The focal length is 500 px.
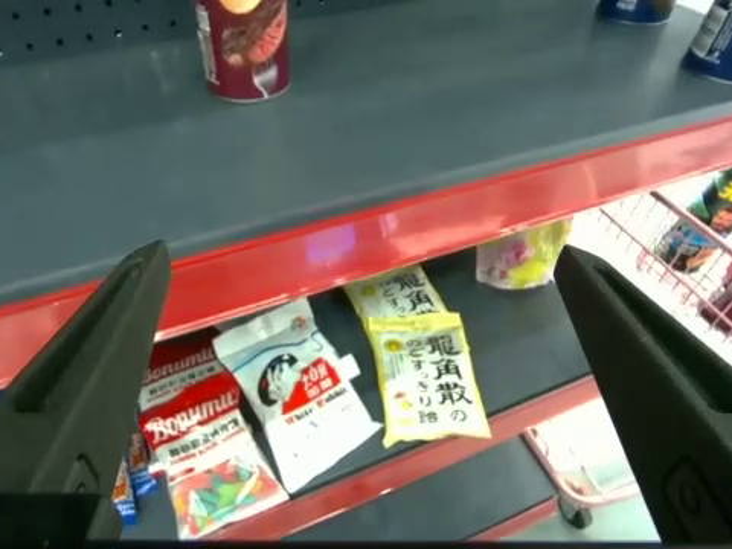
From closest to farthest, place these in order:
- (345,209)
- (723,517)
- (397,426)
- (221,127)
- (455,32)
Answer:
(723,517), (345,209), (221,127), (455,32), (397,426)

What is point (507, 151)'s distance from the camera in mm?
329

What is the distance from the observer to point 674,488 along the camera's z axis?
89 millimetres

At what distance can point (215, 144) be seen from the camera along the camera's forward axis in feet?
1.109

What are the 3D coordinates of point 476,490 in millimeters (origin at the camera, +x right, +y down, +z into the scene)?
(218, 429, 1002)

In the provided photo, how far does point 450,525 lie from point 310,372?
0.524 meters

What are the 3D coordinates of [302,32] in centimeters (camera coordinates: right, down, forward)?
(-6.1, -22.9, 47.4)

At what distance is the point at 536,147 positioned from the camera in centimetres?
33.3

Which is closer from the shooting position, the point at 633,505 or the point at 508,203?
the point at 508,203

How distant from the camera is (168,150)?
333 millimetres

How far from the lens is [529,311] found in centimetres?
79.6

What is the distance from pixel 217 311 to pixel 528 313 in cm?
61.9

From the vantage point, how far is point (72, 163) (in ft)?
1.052

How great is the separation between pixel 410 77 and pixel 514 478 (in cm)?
88.0

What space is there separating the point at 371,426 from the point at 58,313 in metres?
0.459

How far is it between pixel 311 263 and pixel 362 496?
445 mm

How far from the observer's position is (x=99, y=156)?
328mm

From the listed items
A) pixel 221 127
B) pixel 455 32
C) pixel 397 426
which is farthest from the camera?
pixel 397 426

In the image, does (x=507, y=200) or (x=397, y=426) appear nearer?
(x=507, y=200)

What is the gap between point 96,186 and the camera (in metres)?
0.303

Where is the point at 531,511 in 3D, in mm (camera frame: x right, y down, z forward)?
(324, 467, 999)

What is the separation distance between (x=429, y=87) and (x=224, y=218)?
8.08 inches

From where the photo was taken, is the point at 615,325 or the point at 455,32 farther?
the point at 455,32
